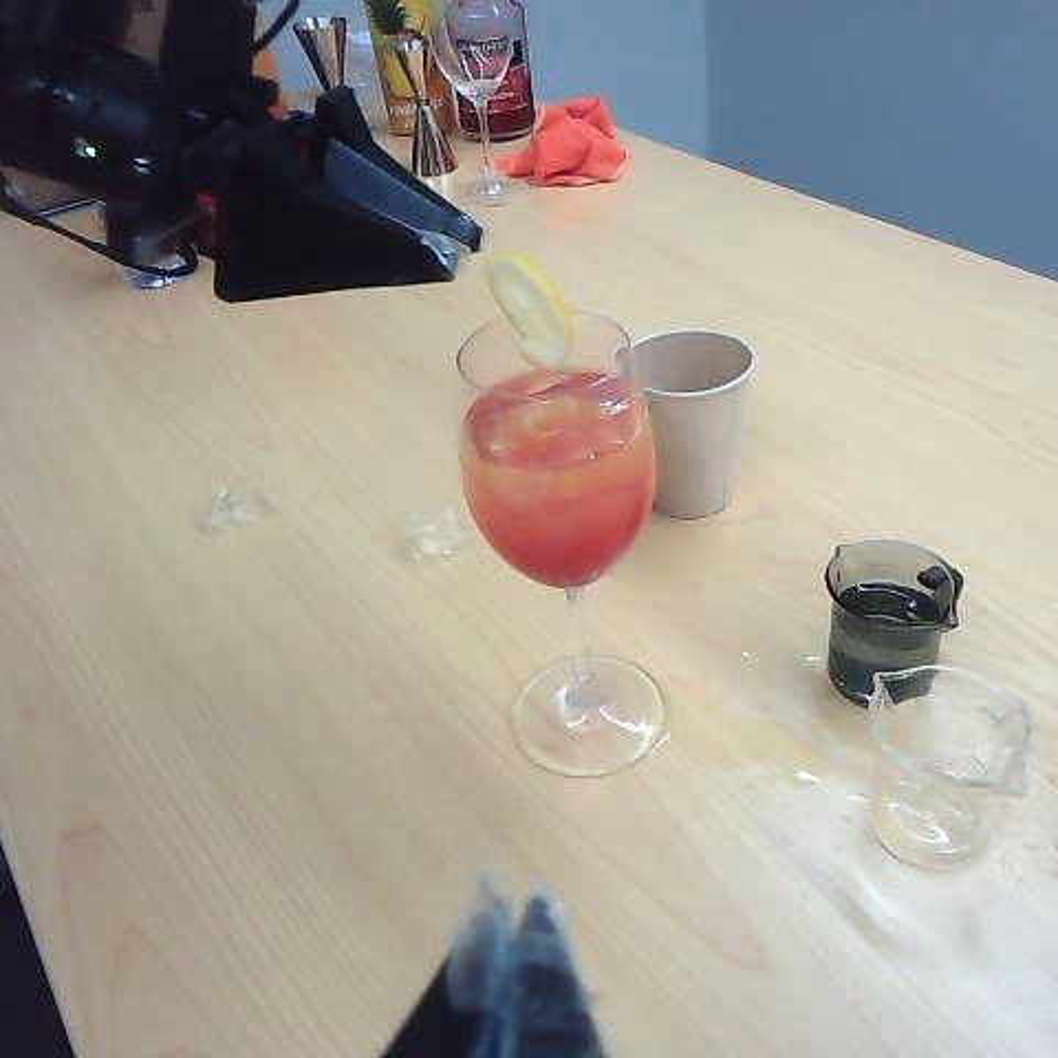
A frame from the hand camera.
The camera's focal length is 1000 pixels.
How big is the lemon slice along its longest side? It measures roughly 4.4 cm.
Which of the two, the beige paper cup or the lemon slice, is further from the camera? The farther one is the beige paper cup.
How far apart, point to point, are the beige paper cup at (695, 373) and the lemon slice at (527, 296)? It comes to 23.6 cm.
